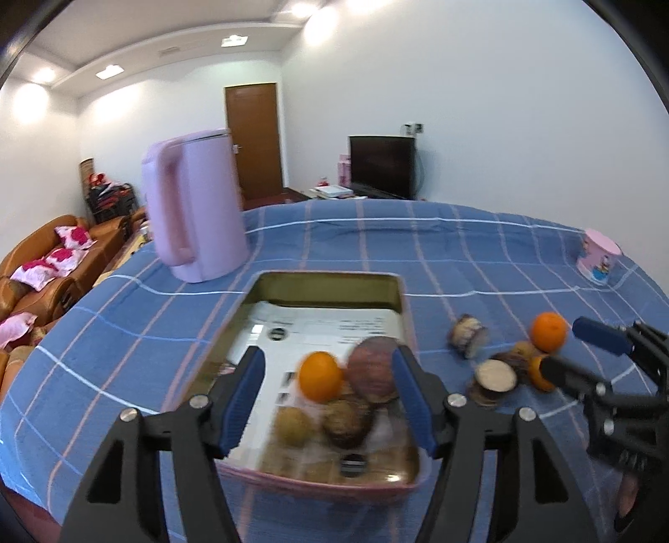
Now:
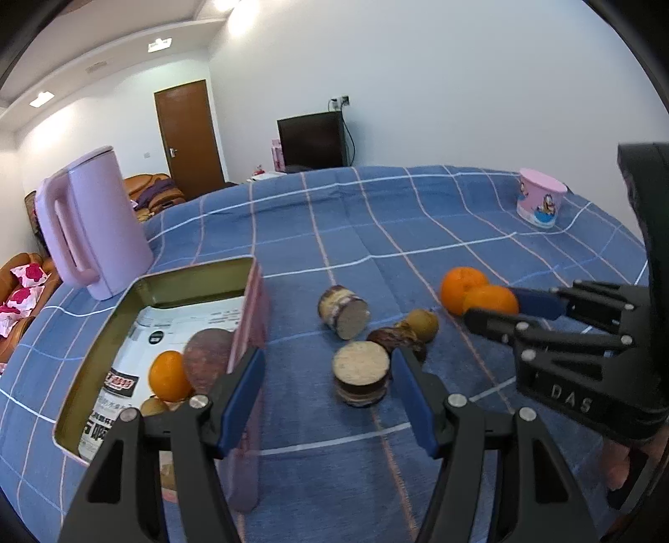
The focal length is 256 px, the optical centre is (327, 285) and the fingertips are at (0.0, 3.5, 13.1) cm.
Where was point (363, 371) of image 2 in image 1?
[498, 382]
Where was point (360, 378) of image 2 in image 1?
[497, 386]
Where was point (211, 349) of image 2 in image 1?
[393, 355]
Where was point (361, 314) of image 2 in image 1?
[483, 339]
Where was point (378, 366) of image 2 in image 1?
[507, 378]
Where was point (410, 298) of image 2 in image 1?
[509, 332]
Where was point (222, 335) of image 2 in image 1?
[395, 343]
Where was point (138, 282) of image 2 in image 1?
[263, 275]
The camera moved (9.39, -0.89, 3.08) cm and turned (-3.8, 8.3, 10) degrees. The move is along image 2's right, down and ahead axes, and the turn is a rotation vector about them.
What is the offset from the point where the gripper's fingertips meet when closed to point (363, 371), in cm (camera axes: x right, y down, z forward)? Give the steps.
Same point in image 1: (498, 382)
Lens distortion: too large to triangulate
Estimated depth ≈ 13.9 cm
Right of the camera ≈ 2.1 cm
Down from the camera ≈ 4.9 cm
From the fingertips = (right, down, depth) − fingertips = (2.1, 4.9, 13.9) − (0.0, 3.5, 13.1) = (2.1, 1.4, 0.8) cm
Between the fingers? maybe
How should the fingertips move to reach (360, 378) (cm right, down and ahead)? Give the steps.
Same point in image 1: (497, 386)
Lens distortion: too large to triangulate
Estimated depth ≈ 13.6 cm
Right of the camera ≈ 1.9 cm
Down from the camera ≈ 5.2 cm
From the fingertips = (right, down, depth) − fingertips = (1.9, 5.2, 13.6) − (0.0, 3.5, 13.1) = (1.9, 1.7, 0.5) cm
Between the fingers? maybe
